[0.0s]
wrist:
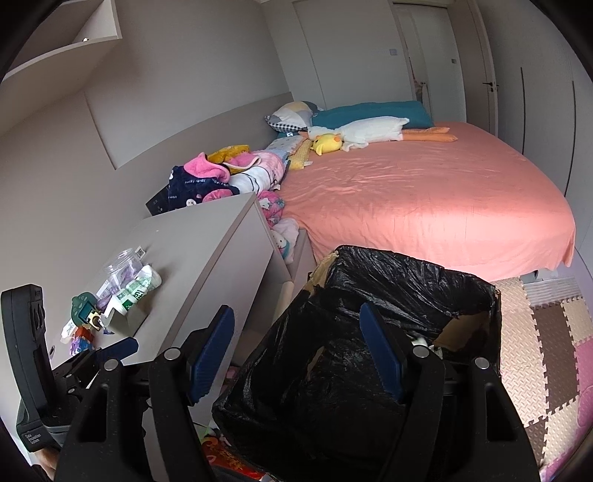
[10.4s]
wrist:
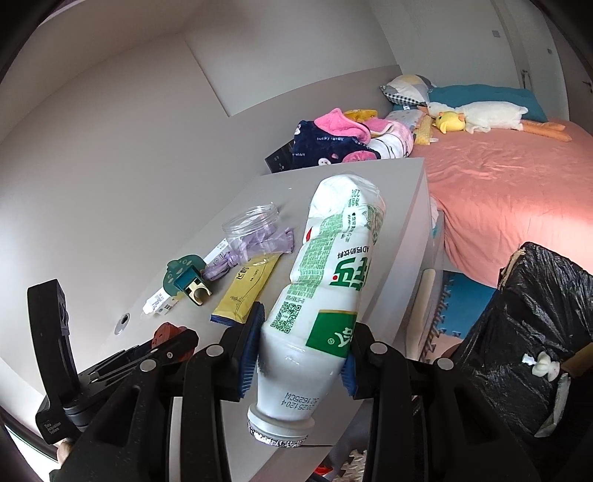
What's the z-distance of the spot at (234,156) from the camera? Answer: 24.4 in
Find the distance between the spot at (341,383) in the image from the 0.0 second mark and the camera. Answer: 16.4 in
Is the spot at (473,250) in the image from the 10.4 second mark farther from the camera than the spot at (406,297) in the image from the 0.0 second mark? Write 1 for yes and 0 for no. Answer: 1
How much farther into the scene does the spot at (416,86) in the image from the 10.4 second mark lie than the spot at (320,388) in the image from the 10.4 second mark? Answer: 47.3 in
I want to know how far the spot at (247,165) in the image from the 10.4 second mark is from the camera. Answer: 26.0 in
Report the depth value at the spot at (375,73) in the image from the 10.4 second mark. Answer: 51.7 in
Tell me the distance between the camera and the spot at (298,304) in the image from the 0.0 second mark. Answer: 14.6 in
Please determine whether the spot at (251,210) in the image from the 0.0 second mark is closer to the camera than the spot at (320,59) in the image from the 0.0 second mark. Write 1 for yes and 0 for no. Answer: 1
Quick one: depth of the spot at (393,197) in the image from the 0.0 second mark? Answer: 34.4 in
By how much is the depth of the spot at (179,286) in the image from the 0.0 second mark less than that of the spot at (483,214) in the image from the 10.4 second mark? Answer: 9.8 in
